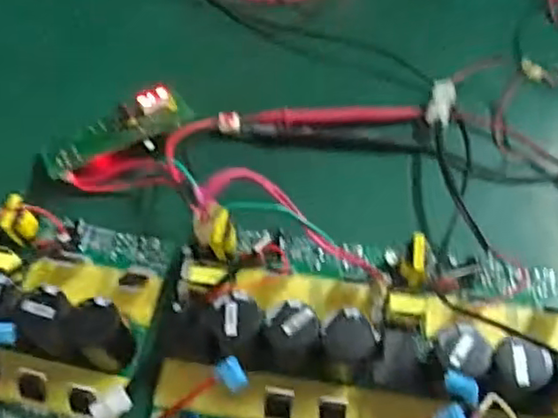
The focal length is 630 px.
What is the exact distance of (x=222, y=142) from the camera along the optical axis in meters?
0.461

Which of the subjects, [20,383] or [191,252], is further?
[191,252]

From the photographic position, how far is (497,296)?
0.398 metres

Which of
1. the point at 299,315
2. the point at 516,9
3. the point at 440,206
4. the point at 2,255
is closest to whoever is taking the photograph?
the point at 299,315

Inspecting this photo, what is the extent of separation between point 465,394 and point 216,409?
14.4 centimetres

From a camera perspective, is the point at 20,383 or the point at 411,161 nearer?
the point at 20,383

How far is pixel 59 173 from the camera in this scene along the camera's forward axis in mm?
432

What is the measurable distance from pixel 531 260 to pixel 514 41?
17.2cm

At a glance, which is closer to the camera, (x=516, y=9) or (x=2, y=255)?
(x=2, y=255)

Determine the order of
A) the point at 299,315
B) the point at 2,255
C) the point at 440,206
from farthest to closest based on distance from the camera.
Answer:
the point at 440,206 > the point at 2,255 > the point at 299,315

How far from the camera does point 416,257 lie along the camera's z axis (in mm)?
380

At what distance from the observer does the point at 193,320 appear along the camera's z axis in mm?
371

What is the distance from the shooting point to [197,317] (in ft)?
1.216

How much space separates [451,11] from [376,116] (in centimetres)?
12.2

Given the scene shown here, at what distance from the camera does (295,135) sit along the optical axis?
45.8 centimetres

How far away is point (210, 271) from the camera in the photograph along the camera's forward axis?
0.384 m

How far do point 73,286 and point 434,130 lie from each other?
266 mm

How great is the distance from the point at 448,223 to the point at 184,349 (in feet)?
0.626

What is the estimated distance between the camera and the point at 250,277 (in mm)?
412

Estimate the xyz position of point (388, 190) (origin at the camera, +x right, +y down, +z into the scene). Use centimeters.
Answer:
(7.7, -1.3, 44.4)

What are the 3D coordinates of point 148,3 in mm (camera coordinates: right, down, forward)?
(-113, -178, 546)

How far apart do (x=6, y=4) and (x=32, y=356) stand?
34.0cm

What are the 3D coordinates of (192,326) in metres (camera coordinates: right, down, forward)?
(-0.051, 0.069, 0.371)
